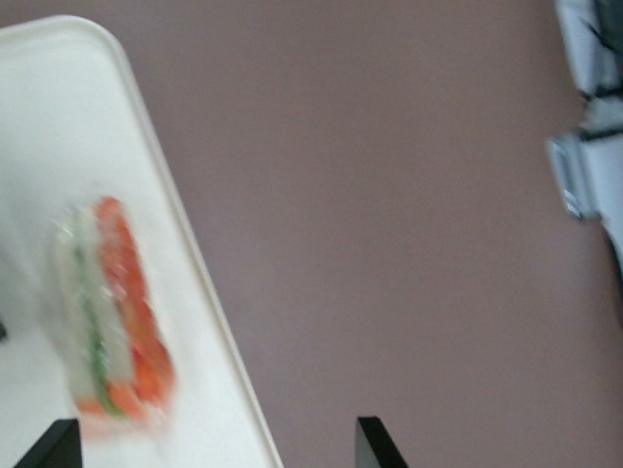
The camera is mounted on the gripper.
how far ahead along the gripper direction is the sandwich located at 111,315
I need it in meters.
Estimated 0.134 meters.

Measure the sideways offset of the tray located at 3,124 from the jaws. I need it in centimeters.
Best guess: 15.5 centimeters left.

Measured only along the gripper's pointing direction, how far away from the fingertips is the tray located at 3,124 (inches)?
6.6 inches from the fingertips.

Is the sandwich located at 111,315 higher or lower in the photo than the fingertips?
In the photo, the sandwich located at 111,315 appears higher than the fingertips.

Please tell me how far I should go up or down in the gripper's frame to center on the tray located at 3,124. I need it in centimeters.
Move 12.2 centimeters up.

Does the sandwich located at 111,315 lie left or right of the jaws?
Left, that's it.

